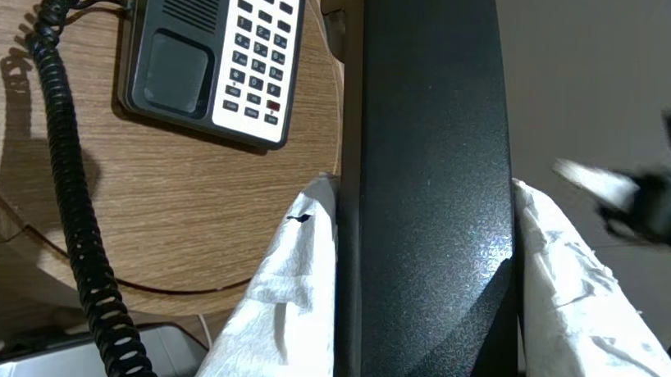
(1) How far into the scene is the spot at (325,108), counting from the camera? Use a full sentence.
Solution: The estimated depth of the spot at (325,108) from the camera is 0.602 meters.
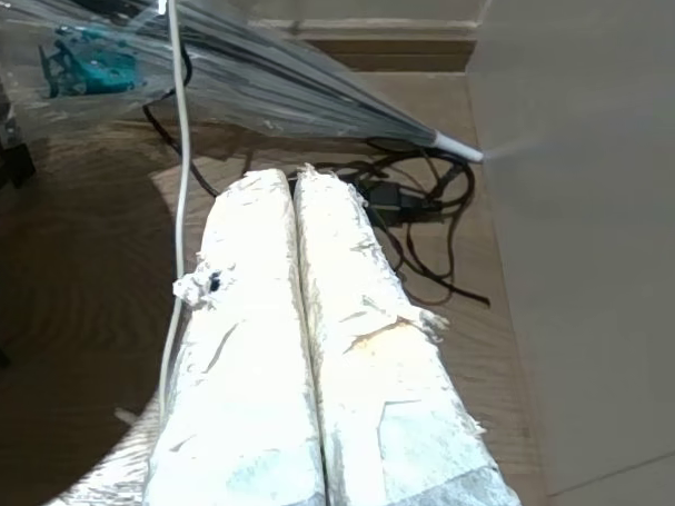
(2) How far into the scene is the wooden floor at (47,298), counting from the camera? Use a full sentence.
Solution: The estimated depth of the wooden floor at (47,298) from the camera is 0.723 meters.
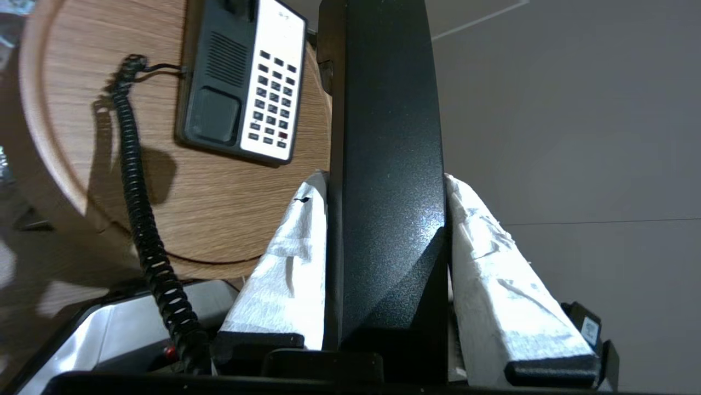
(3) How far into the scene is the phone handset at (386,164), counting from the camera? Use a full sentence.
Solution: The estimated depth of the phone handset at (386,164) from the camera is 0.101 meters.
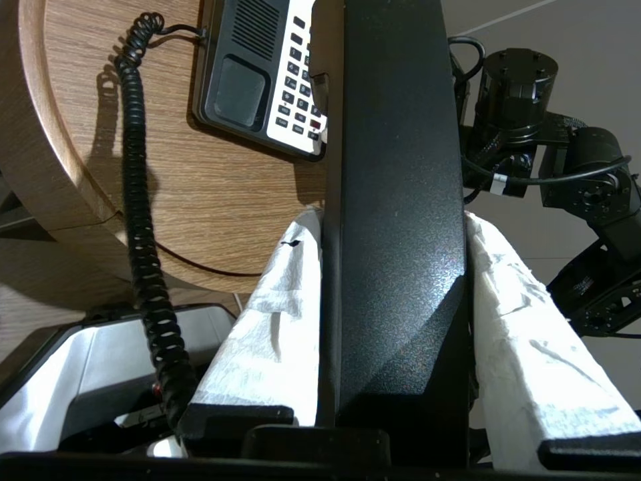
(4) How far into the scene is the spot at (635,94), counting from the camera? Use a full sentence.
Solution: The estimated depth of the spot at (635,94) from the camera is 0.716 meters.
